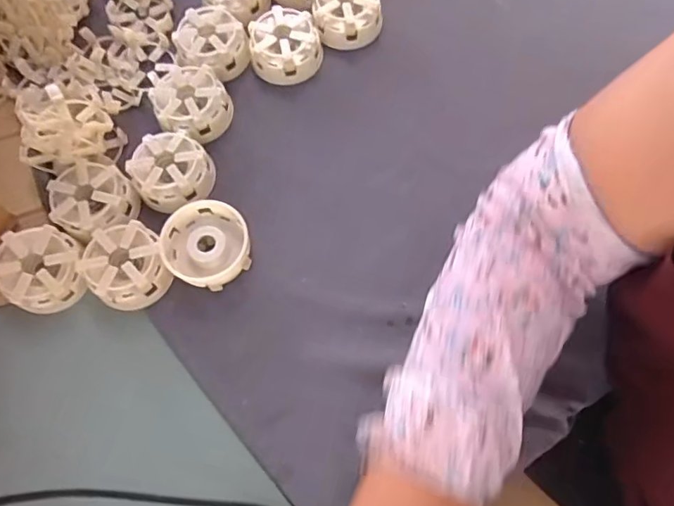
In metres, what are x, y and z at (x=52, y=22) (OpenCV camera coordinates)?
(-0.256, -0.207, 0.486)

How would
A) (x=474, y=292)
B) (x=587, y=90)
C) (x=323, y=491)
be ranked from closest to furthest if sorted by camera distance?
(x=474, y=292) < (x=323, y=491) < (x=587, y=90)

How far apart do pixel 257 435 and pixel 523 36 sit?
44.0 centimetres

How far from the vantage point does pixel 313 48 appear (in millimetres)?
489

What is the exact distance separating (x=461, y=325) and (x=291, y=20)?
348 millimetres

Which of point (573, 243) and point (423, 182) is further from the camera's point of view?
point (423, 182)

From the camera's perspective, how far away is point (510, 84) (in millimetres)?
487

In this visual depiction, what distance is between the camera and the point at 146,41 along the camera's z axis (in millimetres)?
516

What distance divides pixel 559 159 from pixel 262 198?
0.795 feet

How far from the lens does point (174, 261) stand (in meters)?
0.417

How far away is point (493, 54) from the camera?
49.8cm

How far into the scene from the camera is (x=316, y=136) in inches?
18.64

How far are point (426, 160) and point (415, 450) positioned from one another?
26.9 centimetres

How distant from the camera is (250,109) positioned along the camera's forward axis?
490mm

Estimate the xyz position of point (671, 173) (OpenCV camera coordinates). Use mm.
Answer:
(165, -39, 254)

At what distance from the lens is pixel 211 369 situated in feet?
1.295

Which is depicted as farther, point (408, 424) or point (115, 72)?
point (115, 72)

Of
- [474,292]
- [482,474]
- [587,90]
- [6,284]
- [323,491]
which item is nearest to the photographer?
[482,474]

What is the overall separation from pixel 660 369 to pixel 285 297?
0.263 m

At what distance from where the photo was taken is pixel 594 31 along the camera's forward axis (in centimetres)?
51.1

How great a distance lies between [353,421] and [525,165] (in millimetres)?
214

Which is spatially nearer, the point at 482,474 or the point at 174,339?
the point at 482,474

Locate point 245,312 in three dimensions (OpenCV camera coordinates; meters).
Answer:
(-0.072, 0.047, 0.409)
